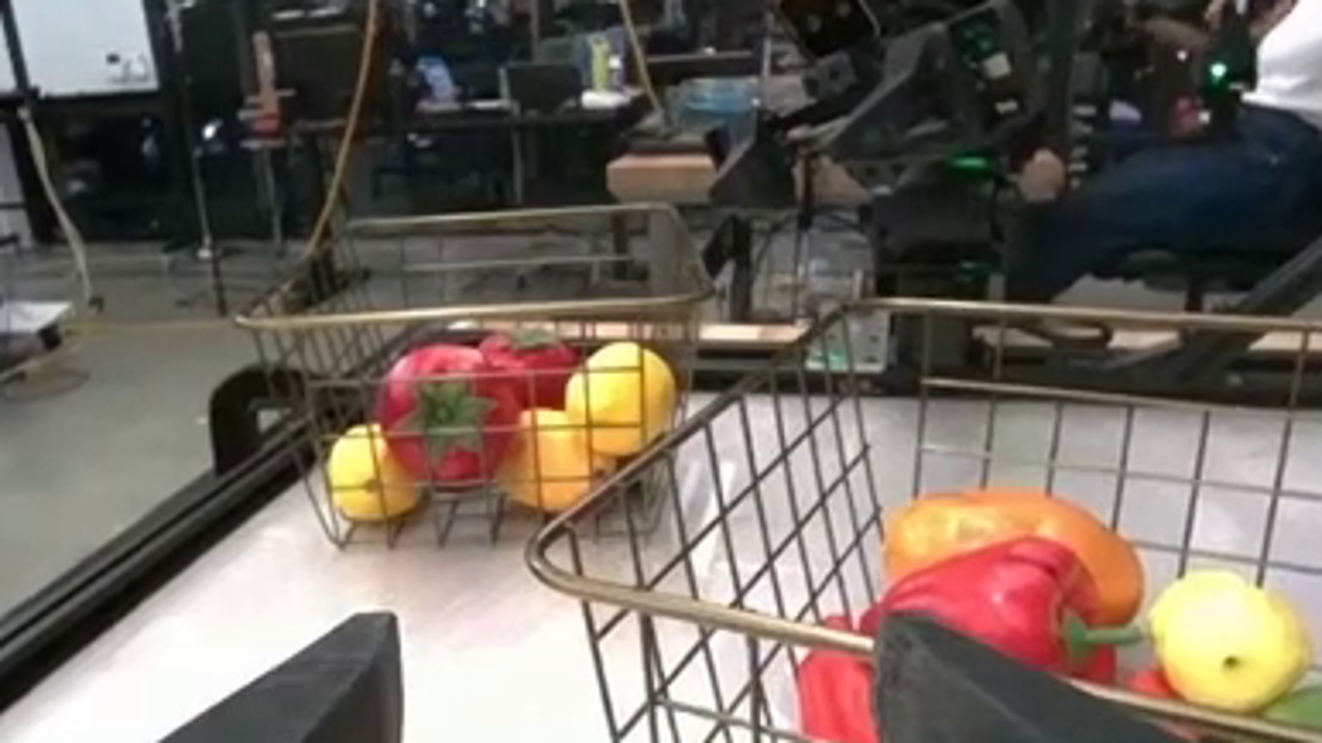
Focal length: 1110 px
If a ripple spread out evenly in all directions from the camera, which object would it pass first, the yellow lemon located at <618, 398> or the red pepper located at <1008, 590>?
the red pepper
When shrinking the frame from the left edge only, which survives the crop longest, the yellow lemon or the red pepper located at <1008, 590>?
the red pepper
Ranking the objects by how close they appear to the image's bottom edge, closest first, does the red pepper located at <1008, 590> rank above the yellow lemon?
yes
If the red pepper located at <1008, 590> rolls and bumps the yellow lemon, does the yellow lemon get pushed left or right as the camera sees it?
left
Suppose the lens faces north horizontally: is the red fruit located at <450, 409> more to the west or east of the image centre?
west
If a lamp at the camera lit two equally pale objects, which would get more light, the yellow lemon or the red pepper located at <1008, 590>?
the red pepper
